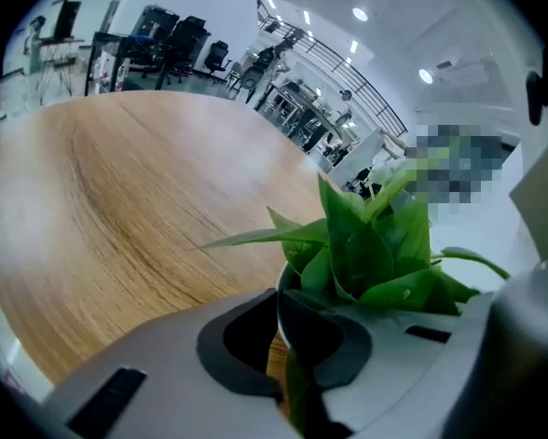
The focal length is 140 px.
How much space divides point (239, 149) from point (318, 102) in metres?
1.581

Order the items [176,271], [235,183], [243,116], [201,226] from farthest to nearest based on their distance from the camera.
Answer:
[243,116] > [235,183] > [201,226] > [176,271]

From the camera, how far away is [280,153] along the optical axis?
49.6 centimetres

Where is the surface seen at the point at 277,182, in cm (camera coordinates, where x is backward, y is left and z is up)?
(-34.0, -0.8, 9.2)

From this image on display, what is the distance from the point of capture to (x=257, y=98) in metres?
2.187

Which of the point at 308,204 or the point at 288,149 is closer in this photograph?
the point at 308,204

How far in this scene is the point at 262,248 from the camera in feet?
0.636

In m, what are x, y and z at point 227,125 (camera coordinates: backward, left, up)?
(-0.366, 0.139, 0.281)

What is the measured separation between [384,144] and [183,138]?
223.8 cm

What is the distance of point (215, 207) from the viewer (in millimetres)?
183

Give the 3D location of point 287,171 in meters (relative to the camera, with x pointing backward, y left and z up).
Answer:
(-0.423, -0.041, 0.148)

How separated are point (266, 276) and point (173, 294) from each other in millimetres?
106

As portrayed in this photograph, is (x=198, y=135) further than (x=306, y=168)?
No

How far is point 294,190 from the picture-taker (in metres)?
0.377

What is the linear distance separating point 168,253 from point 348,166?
2001mm

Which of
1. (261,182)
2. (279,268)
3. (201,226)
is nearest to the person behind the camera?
(201,226)

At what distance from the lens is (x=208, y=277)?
0.423 ft

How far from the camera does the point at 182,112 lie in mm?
265

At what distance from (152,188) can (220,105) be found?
0.506 meters

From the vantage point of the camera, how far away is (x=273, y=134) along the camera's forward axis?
609mm

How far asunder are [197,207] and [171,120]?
0.235 m

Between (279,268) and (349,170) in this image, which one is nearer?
(279,268)

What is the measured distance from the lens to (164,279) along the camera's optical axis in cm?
10.2
